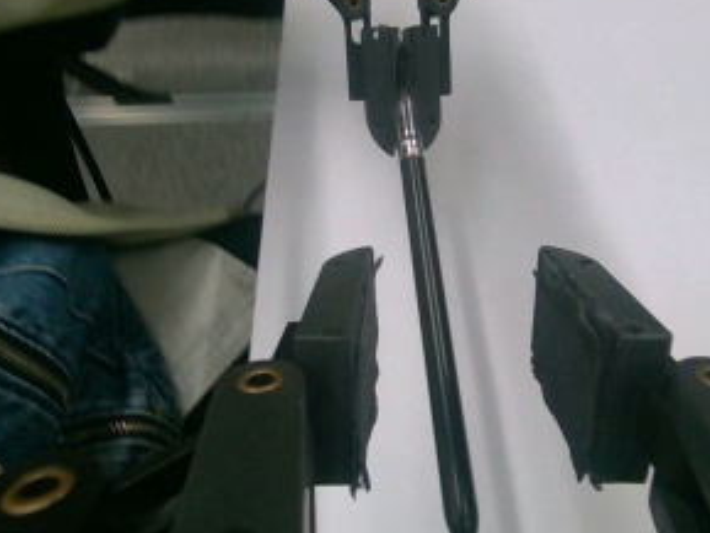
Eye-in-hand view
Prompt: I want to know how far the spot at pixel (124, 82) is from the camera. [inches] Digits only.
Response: 51.9

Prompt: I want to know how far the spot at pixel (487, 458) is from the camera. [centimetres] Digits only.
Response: 20.0

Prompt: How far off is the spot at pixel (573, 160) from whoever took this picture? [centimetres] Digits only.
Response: 28.8

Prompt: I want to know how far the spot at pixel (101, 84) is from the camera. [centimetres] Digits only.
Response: 128.7

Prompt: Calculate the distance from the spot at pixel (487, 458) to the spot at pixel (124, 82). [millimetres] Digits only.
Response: 1366

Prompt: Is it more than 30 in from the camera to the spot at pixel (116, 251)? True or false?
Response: False.

